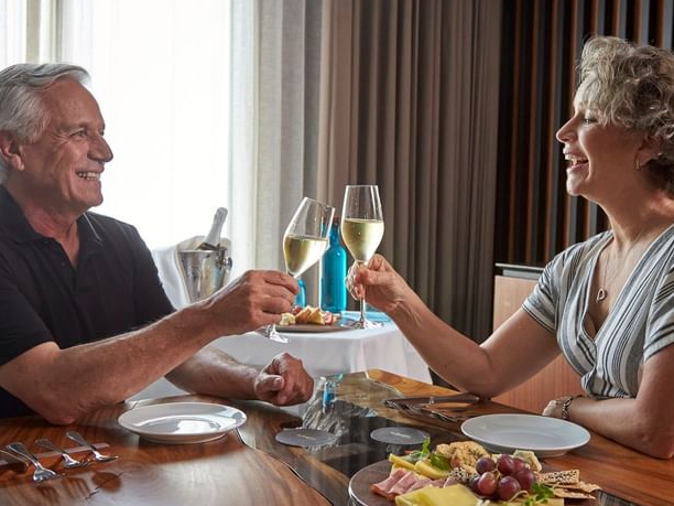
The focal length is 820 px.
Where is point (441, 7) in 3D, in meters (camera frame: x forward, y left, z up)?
(4.38, -0.56, 1.31)

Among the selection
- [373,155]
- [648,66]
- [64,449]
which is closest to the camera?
[64,449]

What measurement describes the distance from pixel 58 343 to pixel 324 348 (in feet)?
2.95

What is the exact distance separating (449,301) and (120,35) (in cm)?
226

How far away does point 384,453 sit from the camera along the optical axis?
3.84 feet

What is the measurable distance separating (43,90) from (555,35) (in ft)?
10.0

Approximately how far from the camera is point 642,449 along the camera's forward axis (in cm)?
127

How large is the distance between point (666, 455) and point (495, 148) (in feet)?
11.7

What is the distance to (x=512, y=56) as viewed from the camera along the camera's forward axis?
461 cm

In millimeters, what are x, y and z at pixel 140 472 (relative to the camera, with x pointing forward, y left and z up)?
(1072, 255, -284)

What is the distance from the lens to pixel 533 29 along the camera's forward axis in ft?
14.2

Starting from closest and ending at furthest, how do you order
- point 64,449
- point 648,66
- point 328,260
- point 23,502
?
point 23,502
point 64,449
point 648,66
point 328,260

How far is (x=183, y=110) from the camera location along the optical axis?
3570mm

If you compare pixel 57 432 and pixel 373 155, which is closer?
pixel 57 432

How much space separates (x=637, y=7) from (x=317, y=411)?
10.0 ft

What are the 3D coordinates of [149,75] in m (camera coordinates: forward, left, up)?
(3.44, 0.79, 0.75)

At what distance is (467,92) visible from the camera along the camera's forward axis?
4.53m

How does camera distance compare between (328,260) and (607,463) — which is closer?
(607,463)

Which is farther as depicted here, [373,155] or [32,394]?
[373,155]

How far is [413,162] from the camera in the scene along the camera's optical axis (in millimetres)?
4341

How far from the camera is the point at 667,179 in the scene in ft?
5.50

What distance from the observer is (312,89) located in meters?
3.92

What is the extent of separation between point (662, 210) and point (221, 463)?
107 cm
